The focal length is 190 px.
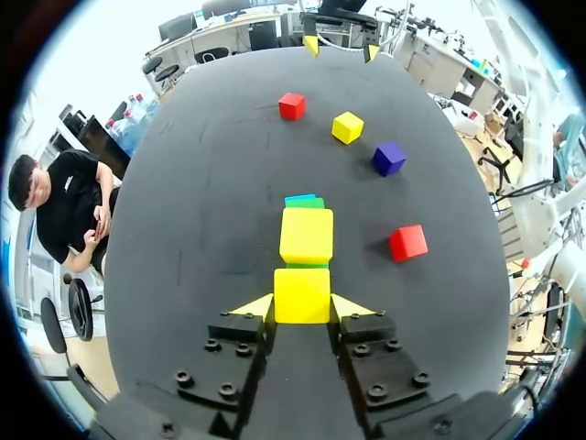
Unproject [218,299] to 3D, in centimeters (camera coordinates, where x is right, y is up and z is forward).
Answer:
(-9.0, -8.1, 18.3)

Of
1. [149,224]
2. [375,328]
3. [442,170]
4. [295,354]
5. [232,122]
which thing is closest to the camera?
[375,328]

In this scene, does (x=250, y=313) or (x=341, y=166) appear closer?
(x=250, y=313)

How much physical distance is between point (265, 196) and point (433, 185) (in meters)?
0.236

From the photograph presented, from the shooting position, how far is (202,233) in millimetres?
210

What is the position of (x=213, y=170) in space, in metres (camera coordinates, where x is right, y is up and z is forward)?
(-0.122, 0.074, 0.241)

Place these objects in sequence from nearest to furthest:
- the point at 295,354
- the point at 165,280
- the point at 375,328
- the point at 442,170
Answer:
the point at 375,328, the point at 295,354, the point at 165,280, the point at 442,170

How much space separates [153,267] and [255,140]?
22.9 cm

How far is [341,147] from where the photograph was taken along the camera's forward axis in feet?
0.823

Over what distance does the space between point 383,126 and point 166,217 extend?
1.177 ft

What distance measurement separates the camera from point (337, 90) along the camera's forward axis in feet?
1.009

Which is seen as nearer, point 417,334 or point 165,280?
point 417,334

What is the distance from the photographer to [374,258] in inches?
7.78

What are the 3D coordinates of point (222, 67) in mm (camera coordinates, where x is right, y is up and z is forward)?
(-226, 449, 381)

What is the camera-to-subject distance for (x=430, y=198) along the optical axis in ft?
0.730

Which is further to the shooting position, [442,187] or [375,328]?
[442,187]

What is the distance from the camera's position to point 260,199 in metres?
0.224

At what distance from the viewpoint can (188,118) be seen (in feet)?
0.960

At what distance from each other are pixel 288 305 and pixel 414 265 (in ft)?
0.541

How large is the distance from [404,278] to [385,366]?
0.162 meters

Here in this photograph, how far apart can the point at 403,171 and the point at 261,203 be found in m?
0.197

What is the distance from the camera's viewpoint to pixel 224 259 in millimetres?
199

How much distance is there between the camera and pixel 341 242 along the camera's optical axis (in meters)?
0.204
